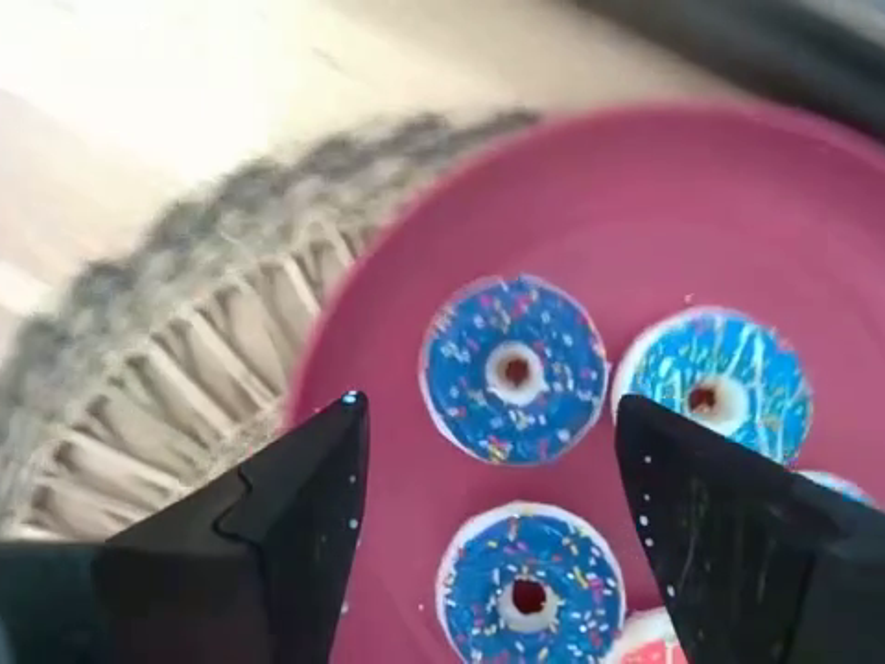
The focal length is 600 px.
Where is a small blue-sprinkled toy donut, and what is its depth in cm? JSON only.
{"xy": [528, 578], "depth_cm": 15.6}
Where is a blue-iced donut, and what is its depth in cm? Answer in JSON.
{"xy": [511, 358], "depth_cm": 15.6}
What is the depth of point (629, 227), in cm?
15.9
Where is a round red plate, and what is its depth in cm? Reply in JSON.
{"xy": [742, 209], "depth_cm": 15.4}
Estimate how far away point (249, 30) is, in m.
0.181
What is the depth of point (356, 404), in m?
0.099
